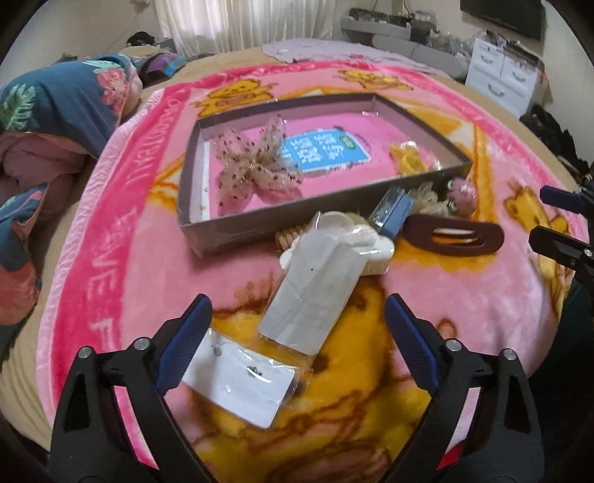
Give the depth of pixel (475, 162) relative to the camera. Use inches. I'd estimate 10.3 inches.
Give me the depth of pixel (273, 96). Use inches. I'd say 16.2 inches.
Of pixel (144, 160) and pixel (210, 66), which is a longer way from the camera? Pixel (210, 66) is more distant.
Is it pixel (206, 168) or pixel (130, 102) that's closer to the camera? Pixel (206, 168) is nearer the lens.
depth of pixel (241, 281)
Use inches. Close to 6.6 inches.
